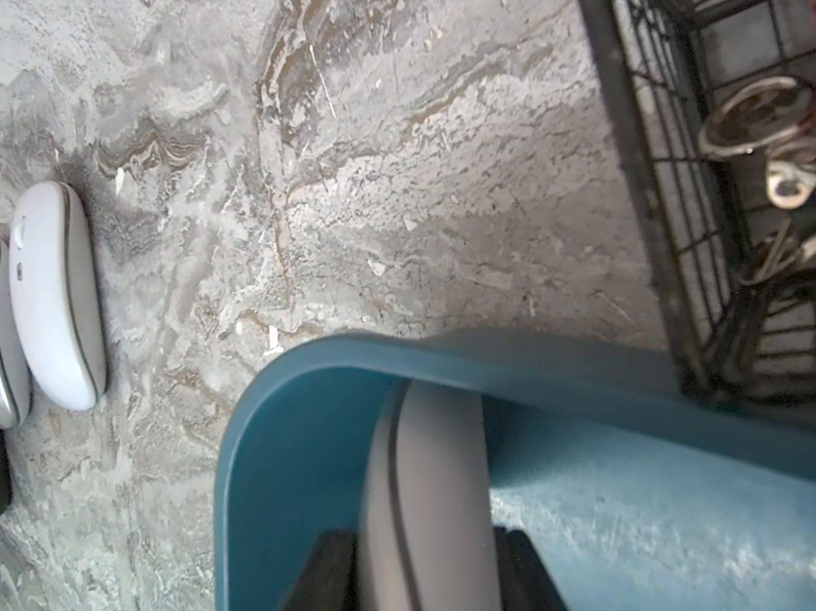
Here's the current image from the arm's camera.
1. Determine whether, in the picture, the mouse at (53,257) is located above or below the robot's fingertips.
above
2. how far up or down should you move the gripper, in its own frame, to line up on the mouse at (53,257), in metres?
0.037 m down
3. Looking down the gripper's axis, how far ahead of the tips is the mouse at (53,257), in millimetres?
around 171 mm
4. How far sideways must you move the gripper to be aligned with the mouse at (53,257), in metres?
0.180 m left
